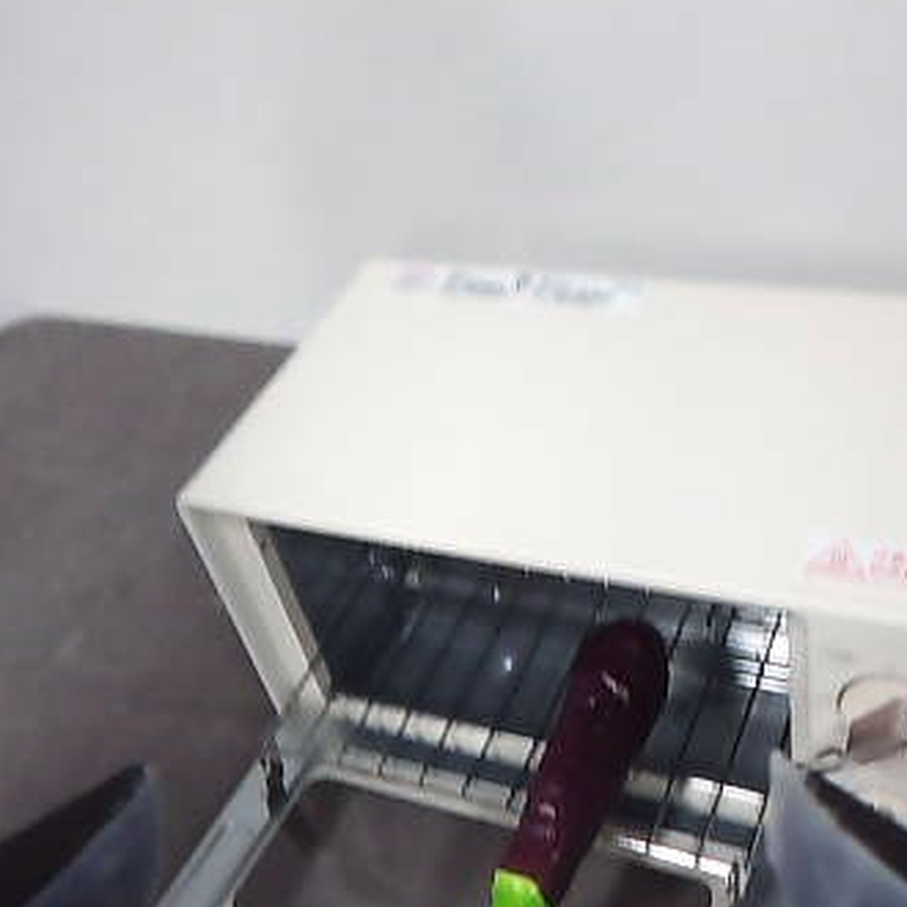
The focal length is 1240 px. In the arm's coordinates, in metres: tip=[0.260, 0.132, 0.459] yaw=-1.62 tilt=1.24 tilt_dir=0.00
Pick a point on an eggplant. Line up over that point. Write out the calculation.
Eggplant: pixel (617, 682)
Where the gripper would land: below the picture
Gap right in the picture ≈ 0.022 m
Gap up in the picture ≈ 0.303 m
Picture right, in the arm's axes = (cos(yaw), sin(yaw)) = (cos(-1.62), sin(-1.62)) = (-0.049, -0.999)
Picture up, in the arm's axes = (-sin(yaw), cos(yaw)) = (0.999, -0.049)
Move = gap right × picture right + gap up × picture up = 0.022 × (-0.049, -0.999) + 0.303 × (0.999, -0.049) = (0.302, -0.037) m
New position = tip + move = (0.260, 0.132) + (0.302, -0.037) = (0.562, 0.095) m
Length of the move = √(0.302² + (-0.037)²) = 0.304 m
Lined up before the move (within 0.02 m)? 0.304 ≥ 0.02, so no
